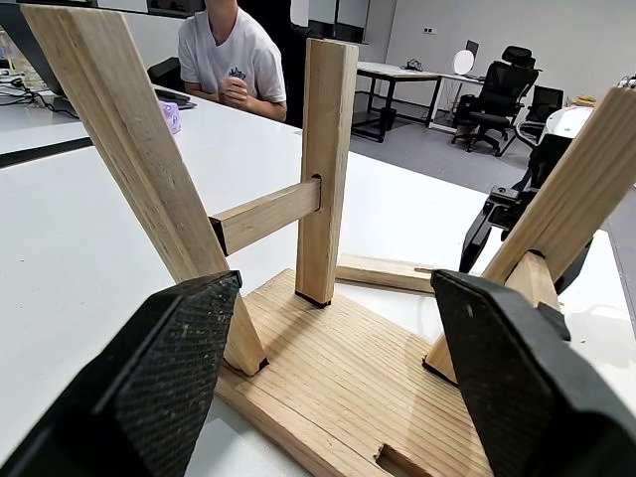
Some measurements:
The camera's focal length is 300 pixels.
What's the depth of the spot at pixel x=601, y=293 in this frame? (Unit: inches) A rough figure will do. Say it as you would aloud. Answer: sixteen inches
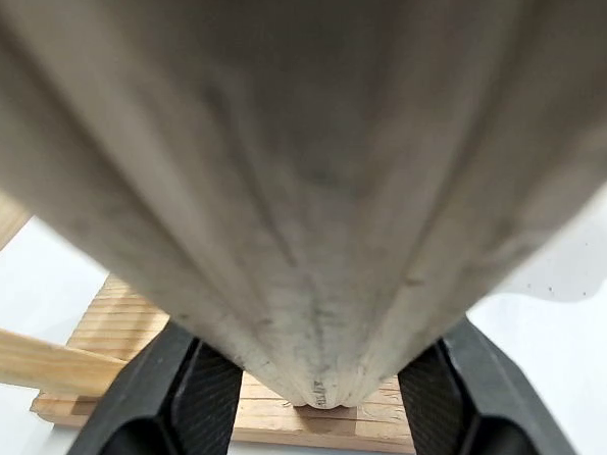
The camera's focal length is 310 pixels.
What's the depth of the spot at pixel x=569, y=300 in this frame? (Unit: inches) A rough figure will do. Say it as you would aloud. Answer: eight inches
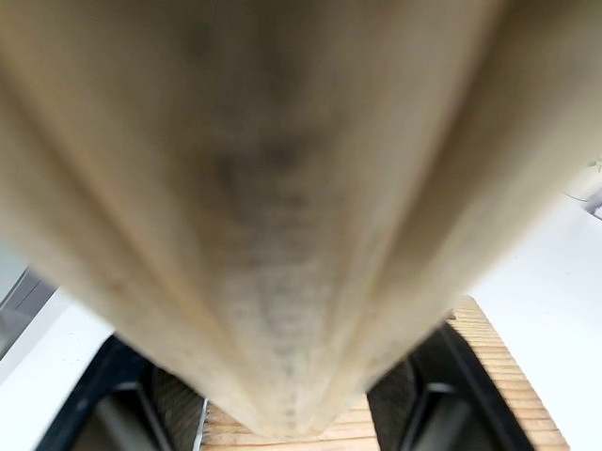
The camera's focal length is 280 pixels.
What's the depth of the spot at pixel x=578, y=418 in this frame? (Unit: inches) A rough figure will do. Say it as you would aloud. Answer: eight inches
